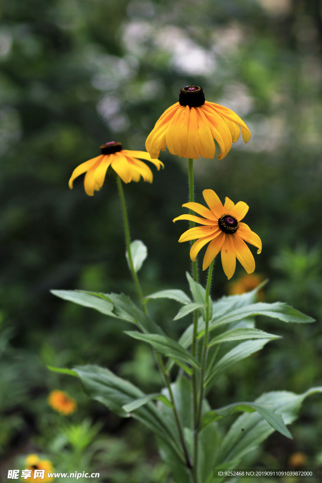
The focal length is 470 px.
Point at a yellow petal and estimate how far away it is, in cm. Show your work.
Pixel: (204, 137)
Edges: (199, 107), (209, 159)
Apparent size = √((209 - 199)² + (159 - 107)²) = 53 px
True size ≈ 3.5 cm
Distance from the camera = focal length · true size / apparent size = 470 · 3.5 / 53 = 31.0 cm
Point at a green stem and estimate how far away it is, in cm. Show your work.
Pixel: (205, 341)
Edges: (197, 427), (213, 260)
Apparent size = √((213 - 197)² + (427 - 260)²) = 168 px
True size ≈ 13.3 cm
Distance from the camera = focal length · true size / apparent size = 470 · 13.3 / 168 = 37.2 cm
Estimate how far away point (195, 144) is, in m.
0.31
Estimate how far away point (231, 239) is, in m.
0.31
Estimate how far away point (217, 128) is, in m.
0.32
